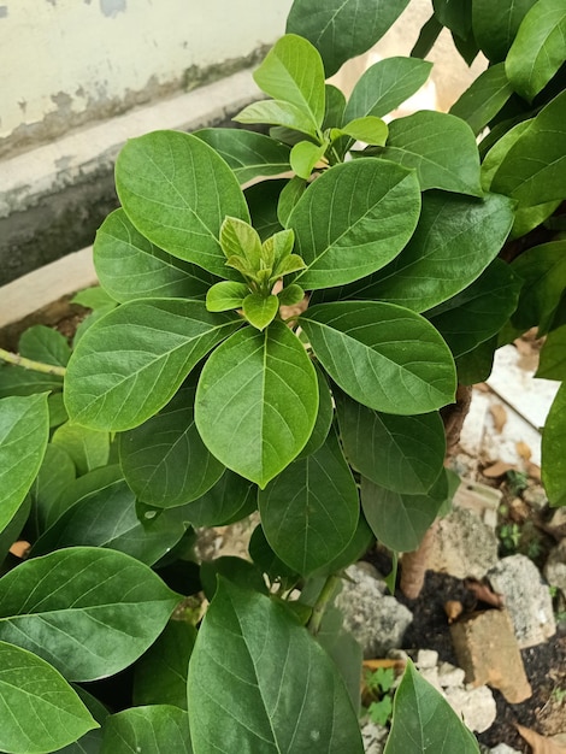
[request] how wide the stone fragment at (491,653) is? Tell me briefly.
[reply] The stone fragment at (491,653): about 74 mm.
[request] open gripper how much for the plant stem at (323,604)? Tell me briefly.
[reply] Just about 11 mm.
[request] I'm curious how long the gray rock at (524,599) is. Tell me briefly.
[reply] Roughly 117 mm.
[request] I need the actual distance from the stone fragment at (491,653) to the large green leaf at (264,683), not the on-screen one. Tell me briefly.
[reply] Somewhere around 589 mm.
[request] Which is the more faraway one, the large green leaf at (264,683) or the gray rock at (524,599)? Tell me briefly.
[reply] It's the gray rock.
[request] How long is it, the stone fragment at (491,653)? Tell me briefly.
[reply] Best guess, 122 mm.
